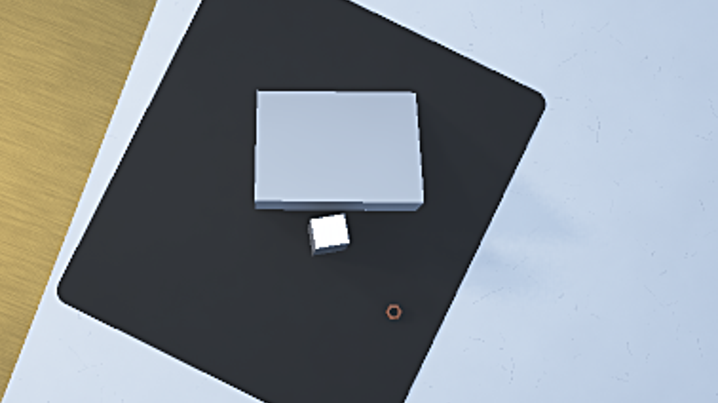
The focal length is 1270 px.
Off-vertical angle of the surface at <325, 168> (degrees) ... 58
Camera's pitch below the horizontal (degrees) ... 83
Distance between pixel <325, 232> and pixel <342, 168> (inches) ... 3
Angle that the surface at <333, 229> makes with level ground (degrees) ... 0
